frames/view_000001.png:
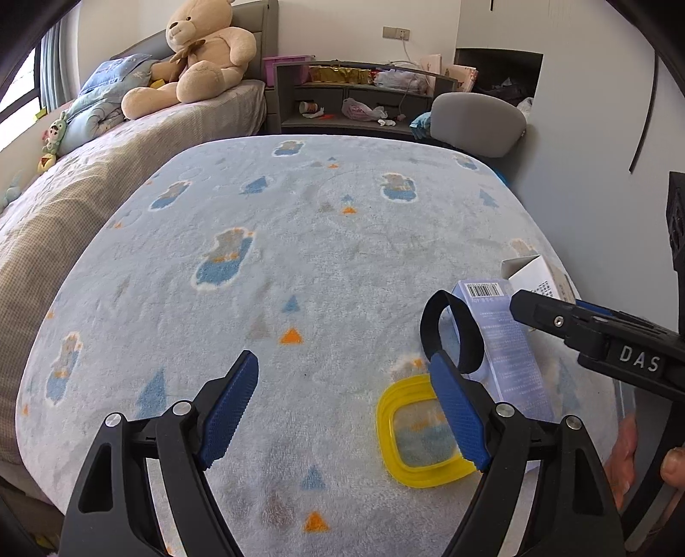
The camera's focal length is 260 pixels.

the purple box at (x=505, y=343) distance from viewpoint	0.156 m.
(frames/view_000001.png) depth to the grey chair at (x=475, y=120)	0.630 m.
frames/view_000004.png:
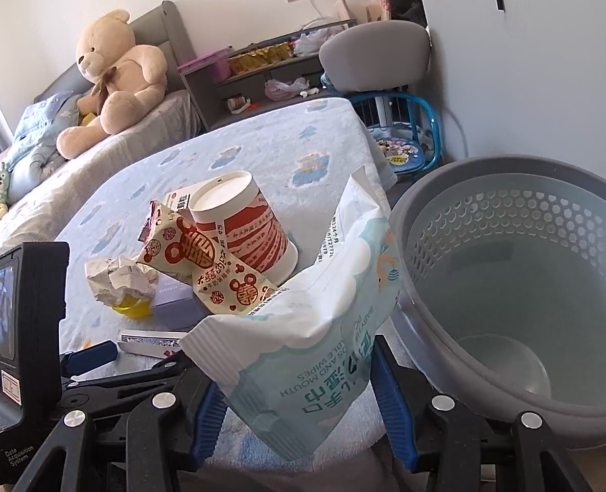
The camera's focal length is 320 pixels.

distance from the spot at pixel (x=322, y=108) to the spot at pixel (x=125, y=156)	0.841 m.
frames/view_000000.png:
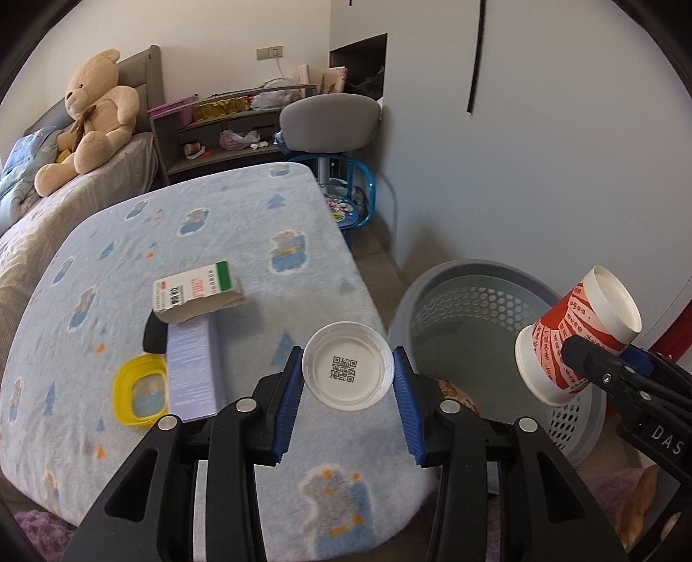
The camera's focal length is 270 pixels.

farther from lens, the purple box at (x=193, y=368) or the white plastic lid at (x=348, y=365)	The purple box.
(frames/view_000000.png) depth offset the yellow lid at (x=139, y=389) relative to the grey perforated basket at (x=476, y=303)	-0.143 m.
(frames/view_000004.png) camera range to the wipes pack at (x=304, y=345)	0.085 m.
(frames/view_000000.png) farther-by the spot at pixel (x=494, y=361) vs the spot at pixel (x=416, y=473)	0.203 m.
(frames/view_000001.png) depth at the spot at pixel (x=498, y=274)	0.245 m.
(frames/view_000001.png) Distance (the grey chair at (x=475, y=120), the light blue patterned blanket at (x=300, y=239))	0.771 m.
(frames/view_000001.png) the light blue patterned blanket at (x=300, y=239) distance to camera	0.260 m.
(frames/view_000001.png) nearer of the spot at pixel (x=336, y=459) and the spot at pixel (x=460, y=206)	The spot at pixel (x=336, y=459).
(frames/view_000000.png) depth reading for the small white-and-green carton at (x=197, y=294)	0.203 m.
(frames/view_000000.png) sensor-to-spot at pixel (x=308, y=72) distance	1.069 m.
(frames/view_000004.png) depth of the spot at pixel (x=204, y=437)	0.070 m.
